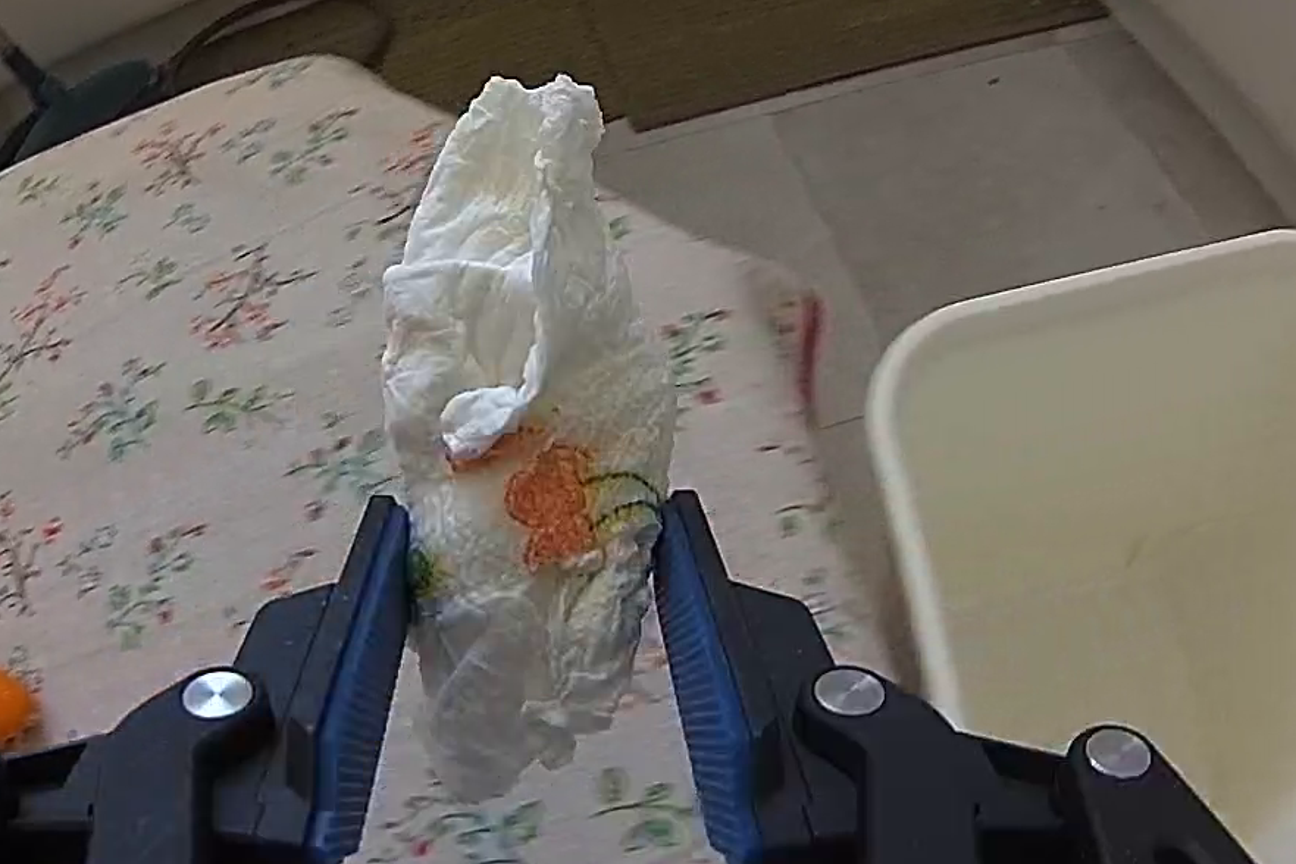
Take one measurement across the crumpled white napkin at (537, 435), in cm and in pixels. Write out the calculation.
Real size ≈ 3.6 cm
Endpoints: (394, 452), (674, 420)
Size in pixels = √((674 - 394)² + (452 - 420)²) = 282 px
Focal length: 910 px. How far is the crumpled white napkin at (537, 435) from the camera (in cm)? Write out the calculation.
Distance from the camera = focal length × real size / size in pixels = 910 × 3.6 / 282 = 11.6 cm
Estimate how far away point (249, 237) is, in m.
0.39
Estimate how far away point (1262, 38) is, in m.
0.46
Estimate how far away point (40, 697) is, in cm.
27.6
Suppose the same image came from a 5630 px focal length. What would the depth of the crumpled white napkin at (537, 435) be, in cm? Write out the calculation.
Distance from the camera = focal length × real size / size in pixels = 5630 × 3.6 / 282 = 71.9 cm
